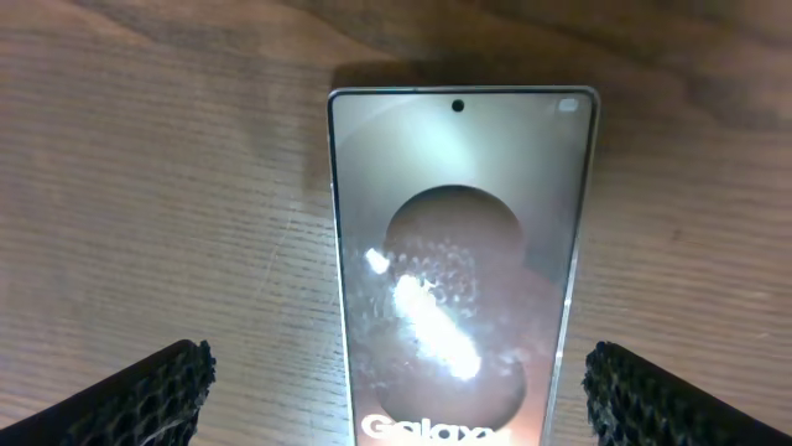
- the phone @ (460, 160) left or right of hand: right
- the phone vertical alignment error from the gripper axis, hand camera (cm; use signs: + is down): -3.6
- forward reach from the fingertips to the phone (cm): 4.5
